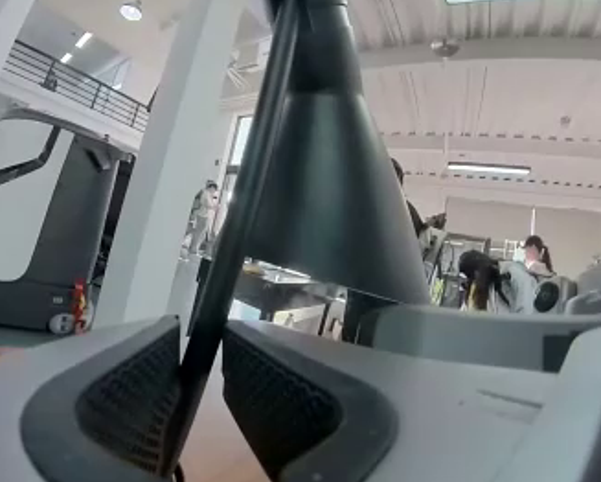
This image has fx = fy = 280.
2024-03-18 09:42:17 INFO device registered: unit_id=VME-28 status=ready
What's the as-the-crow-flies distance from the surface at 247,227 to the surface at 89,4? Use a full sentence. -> The actual distance between the surface at 247,227 and the surface at 89,4 is close to 780.3 centimetres.
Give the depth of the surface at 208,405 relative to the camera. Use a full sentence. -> From the viewpoint of this photo, the surface at 208,405 is 49.1 centimetres away.
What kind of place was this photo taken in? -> A large indoor workshop or lab
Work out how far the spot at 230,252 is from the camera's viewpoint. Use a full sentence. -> The estimated depth of the spot at 230,252 from the camera is 10.2 centimetres.
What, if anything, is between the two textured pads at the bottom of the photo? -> A thin, dark, rod-like object is between the two pads.
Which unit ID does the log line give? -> The log line gives the unit ID VME-28.
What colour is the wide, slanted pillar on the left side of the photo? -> The pillar is white.
